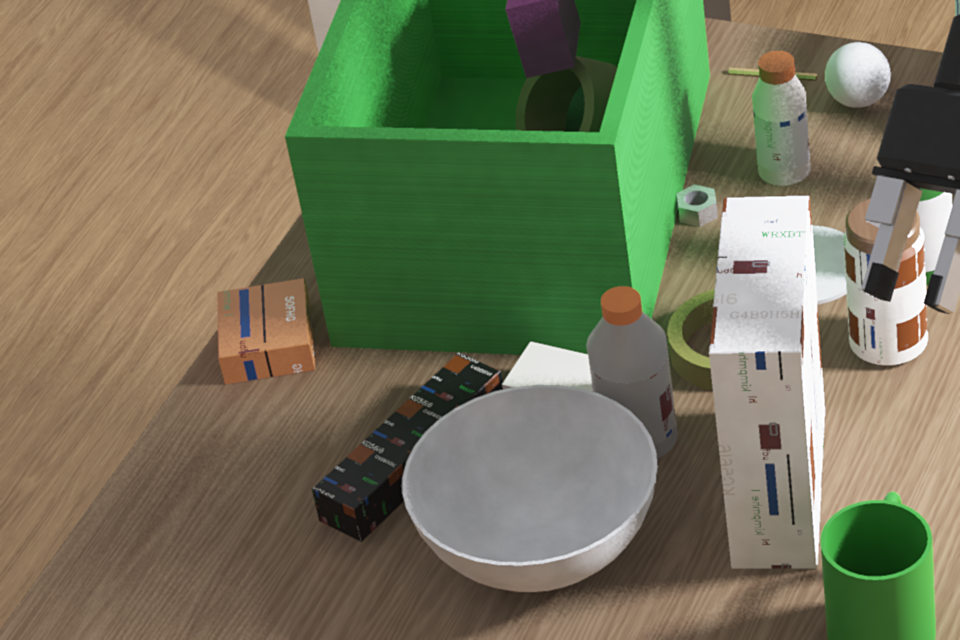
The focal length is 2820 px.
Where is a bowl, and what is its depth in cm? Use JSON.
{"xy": [531, 486], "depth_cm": 215.7}
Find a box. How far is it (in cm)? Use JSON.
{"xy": [390, 447], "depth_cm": 217.0}
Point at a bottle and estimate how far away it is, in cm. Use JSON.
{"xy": [634, 364], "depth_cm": 210.8}
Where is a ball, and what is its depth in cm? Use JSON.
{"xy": [857, 75], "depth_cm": 243.3}
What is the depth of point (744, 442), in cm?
198.9
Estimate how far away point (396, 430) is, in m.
2.18
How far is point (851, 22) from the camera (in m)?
3.92
